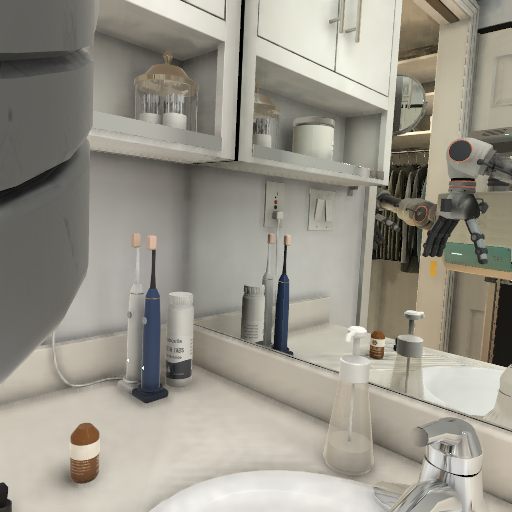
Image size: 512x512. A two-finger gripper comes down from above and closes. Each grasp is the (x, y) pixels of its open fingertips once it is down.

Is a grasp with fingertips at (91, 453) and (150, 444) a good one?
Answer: No

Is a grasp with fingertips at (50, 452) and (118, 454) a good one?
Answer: Yes

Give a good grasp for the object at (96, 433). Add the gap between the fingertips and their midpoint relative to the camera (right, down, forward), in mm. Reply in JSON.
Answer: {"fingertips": [[53, 458], [115, 448]], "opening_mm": 68, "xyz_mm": [-198, 228, 506]}

